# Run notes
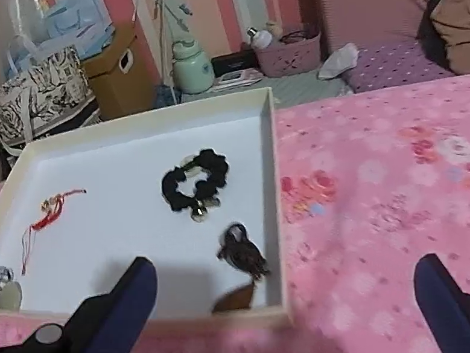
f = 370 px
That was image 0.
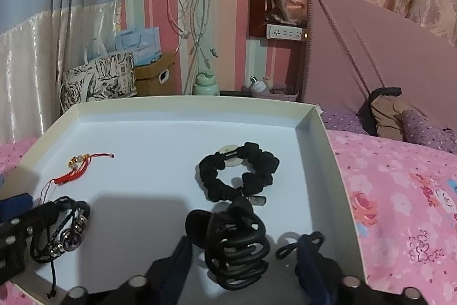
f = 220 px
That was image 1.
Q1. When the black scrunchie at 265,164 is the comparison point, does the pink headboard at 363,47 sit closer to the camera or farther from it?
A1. Farther.

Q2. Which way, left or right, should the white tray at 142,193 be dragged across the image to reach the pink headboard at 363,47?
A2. Right.

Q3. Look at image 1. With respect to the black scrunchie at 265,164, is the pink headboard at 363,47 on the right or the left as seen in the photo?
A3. Right.

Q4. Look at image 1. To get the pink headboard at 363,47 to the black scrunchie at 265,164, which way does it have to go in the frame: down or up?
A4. Down.

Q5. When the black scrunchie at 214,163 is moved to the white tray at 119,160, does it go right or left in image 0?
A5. Left.

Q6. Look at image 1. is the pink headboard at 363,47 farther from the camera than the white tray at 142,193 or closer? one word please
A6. Farther.

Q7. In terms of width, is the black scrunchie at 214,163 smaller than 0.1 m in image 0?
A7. Yes.

